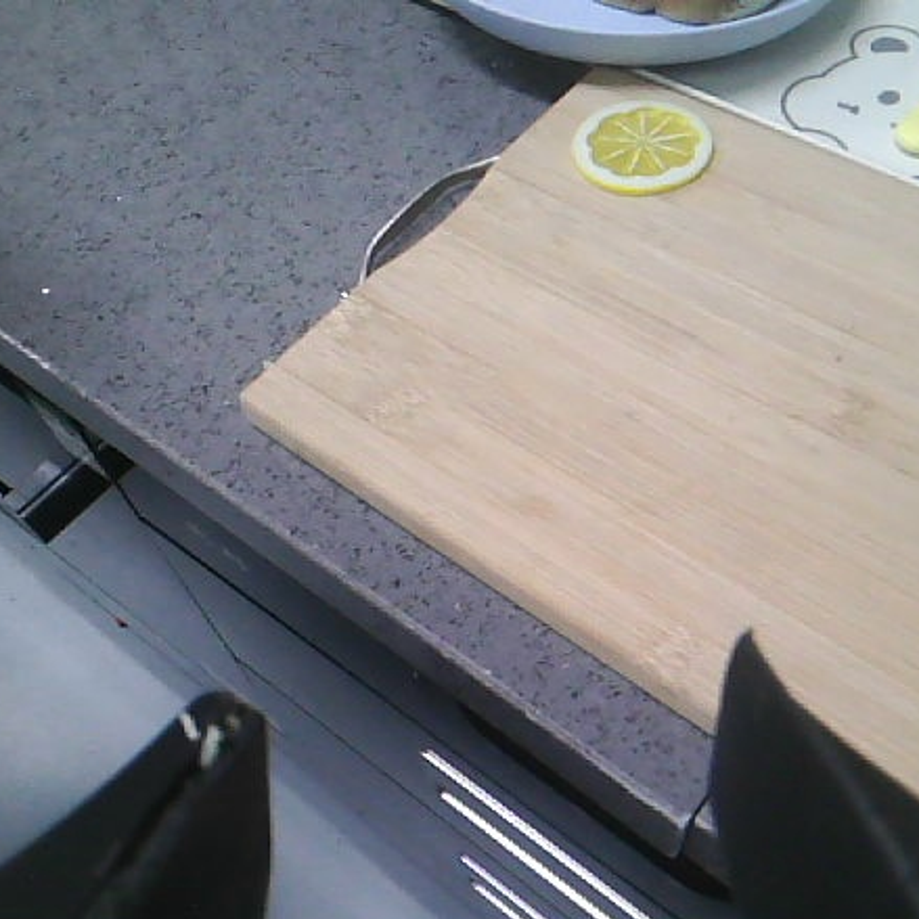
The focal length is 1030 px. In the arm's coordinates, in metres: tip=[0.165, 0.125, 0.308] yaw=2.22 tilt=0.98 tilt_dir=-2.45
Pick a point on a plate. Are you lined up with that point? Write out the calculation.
Plate: pixel (652, 40)
Where the gripper would land, going straight down: below the picture
Offset right in the picture ≈ 0.071 m
Offset up in the picture ≈ 0.371 m
Picture right, in the arm's axes = (cos(yaw), sin(yaw)) = (cos(2.22), sin(2.22)) = (-0.605, 0.797)
Picture up, in the arm's axes = (-sin(yaw), cos(yaw)) = (-0.797, -0.605)
Move = offset right × picture right + offset up × picture up = 0.071 × (-0.605, 0.797) + 0.371 × (-0.797, -0.605) = (-0.339, -0.168) m
New position = tip + move = (0.165, 0.125) + (-0.339, -0.168) = (-0.174, -0.043) m
Distance to move = √((-0.339)² + (-0.168)²) = 0.378 m
Lined up (within 0.02 m)? 0.378 ≥ 0.02, so no
